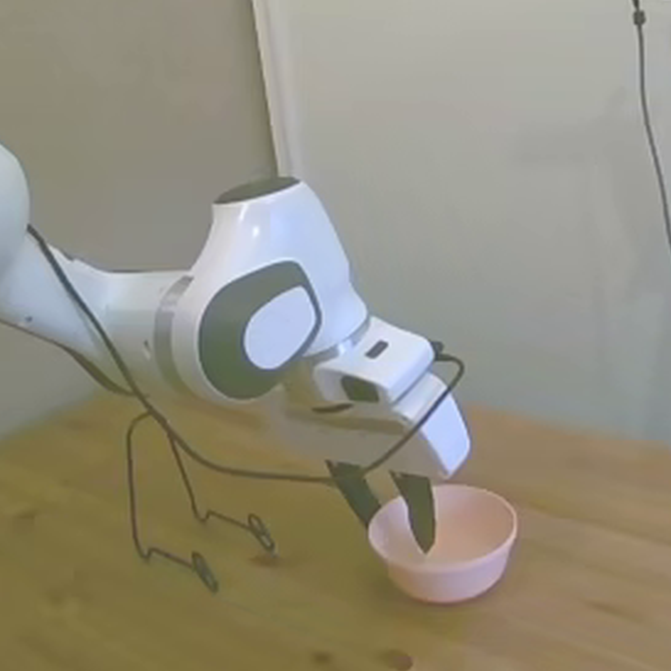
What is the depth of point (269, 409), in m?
0.84
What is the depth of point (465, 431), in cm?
74.8
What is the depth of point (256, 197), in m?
0.70
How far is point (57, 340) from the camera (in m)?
0.69
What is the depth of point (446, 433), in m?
0.73
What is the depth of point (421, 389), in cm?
73.2
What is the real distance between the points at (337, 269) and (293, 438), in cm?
19.2
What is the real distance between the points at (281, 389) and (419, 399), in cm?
14.4
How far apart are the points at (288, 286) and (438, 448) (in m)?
0.17
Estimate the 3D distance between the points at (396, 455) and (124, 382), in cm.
22.0
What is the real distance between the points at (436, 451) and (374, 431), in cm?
6.1
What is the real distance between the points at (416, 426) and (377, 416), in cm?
4.7
